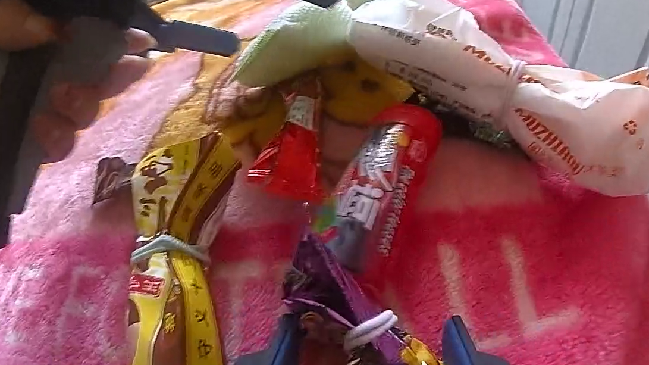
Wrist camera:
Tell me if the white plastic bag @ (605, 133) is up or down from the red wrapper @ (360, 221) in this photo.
up
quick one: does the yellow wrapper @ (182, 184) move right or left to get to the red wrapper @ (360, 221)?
right
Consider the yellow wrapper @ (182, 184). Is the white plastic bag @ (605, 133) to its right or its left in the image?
right
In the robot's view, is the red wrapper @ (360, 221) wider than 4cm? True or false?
false
